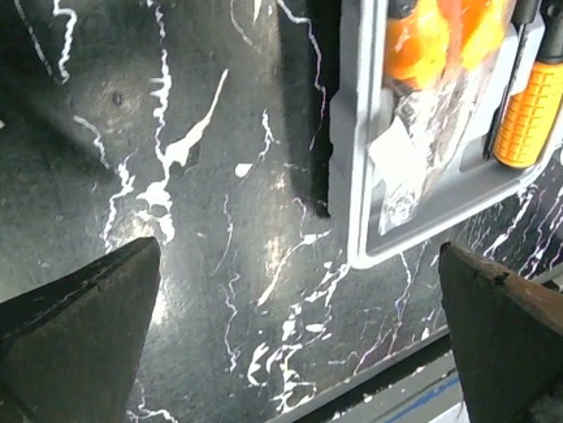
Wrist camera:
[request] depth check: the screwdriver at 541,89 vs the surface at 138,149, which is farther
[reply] screwdriver at 541,89
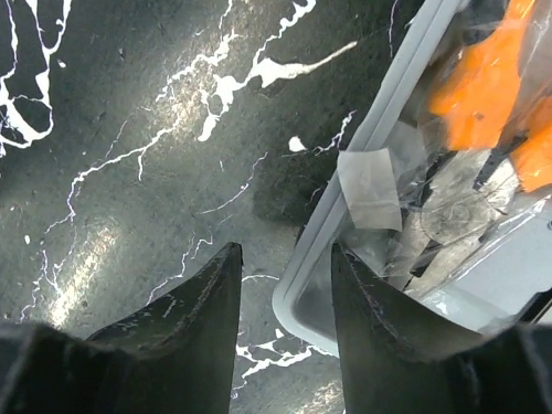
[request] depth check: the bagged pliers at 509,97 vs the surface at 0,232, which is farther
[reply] surface at 0,232
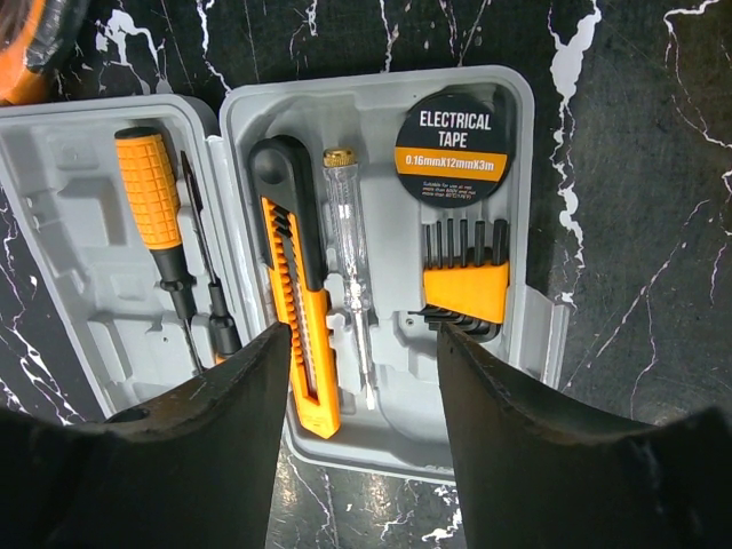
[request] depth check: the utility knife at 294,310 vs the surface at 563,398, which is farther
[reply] utility knife at 294,310
